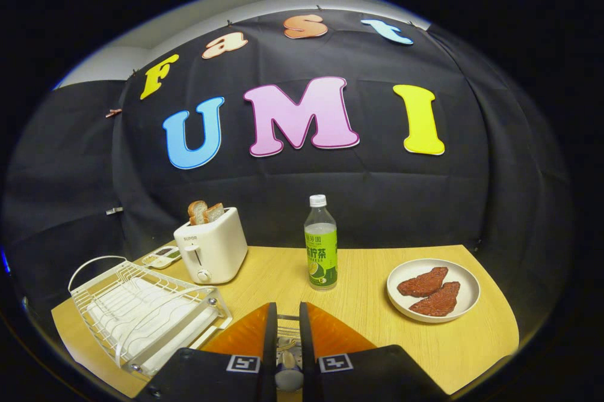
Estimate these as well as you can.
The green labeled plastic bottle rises 0.21 m from the work surface.
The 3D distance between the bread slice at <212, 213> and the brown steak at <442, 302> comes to 0.54 m.
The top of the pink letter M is 0.57 m above the work surface.
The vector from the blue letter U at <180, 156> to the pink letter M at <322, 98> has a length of 0.57 m.
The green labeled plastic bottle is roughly 0.05 m across.
